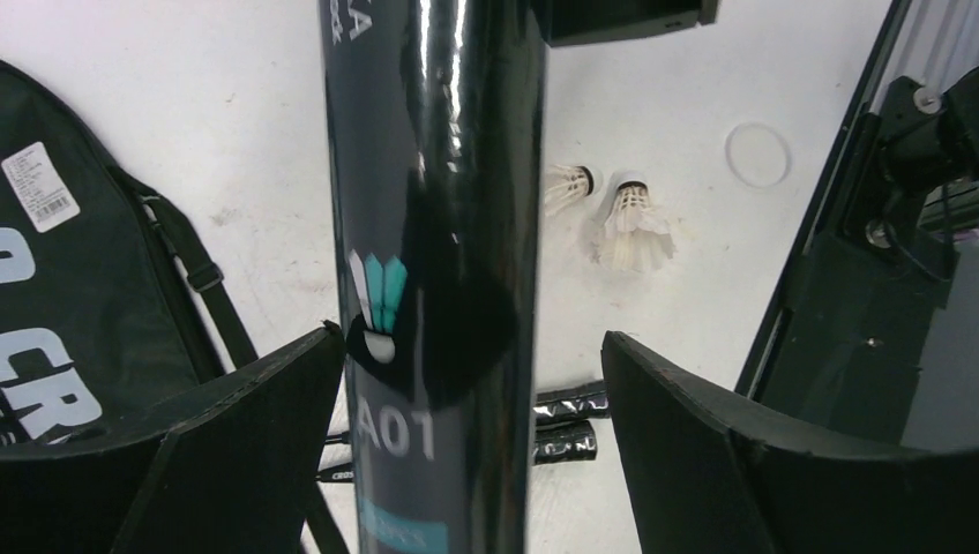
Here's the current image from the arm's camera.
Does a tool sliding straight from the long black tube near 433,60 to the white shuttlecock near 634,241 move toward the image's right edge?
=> yes
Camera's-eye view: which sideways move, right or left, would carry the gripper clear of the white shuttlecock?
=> left
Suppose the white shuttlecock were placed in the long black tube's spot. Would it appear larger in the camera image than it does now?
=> yes
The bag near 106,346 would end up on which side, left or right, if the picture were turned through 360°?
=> left
